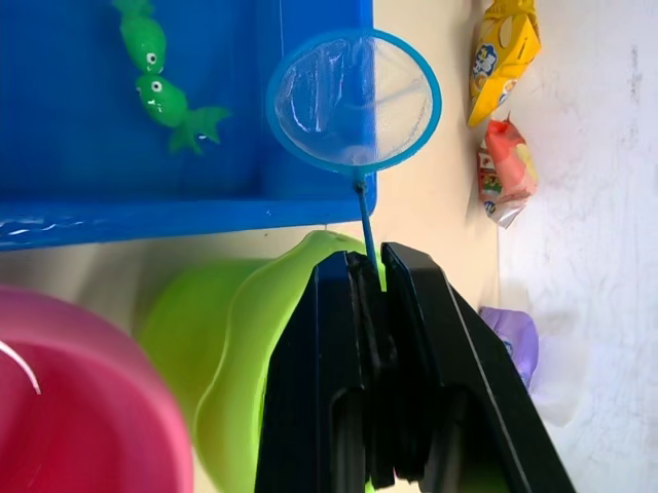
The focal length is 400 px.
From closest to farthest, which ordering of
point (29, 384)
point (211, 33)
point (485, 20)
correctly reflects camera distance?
point (29, 384) < point (211, 33) < point (485, 20)

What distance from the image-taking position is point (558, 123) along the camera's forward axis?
1.940 ft

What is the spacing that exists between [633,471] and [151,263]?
787 mm

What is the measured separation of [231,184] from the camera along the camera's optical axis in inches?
8.67

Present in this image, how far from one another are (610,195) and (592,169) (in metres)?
0.044

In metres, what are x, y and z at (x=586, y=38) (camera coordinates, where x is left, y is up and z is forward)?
(-0.357, 0.286, 0.551)

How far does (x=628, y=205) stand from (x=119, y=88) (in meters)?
0.646

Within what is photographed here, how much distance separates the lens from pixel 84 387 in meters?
0.131

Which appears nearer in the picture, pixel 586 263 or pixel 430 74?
pixel 430 74

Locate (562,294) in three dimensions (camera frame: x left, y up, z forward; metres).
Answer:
(-0.370, -0.081, 0.633)

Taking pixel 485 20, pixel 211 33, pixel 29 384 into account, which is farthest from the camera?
pixel 485 20

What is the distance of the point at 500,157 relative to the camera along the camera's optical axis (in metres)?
0.514

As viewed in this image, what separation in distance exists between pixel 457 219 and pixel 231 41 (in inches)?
15.59

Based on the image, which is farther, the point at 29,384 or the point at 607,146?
the point at 607,146

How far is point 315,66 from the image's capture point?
17.4 centimetres

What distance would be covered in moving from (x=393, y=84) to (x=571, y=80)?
528mm

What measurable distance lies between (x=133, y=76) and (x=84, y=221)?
3.91 inches

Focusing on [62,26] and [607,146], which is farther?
[607,146]

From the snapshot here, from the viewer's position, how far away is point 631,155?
549 millimetres

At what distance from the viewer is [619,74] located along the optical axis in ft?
1.768

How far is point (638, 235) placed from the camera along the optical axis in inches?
22.12

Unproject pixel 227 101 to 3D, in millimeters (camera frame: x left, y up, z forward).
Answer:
(56, 77, 216)

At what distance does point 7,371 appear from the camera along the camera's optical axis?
144 mm
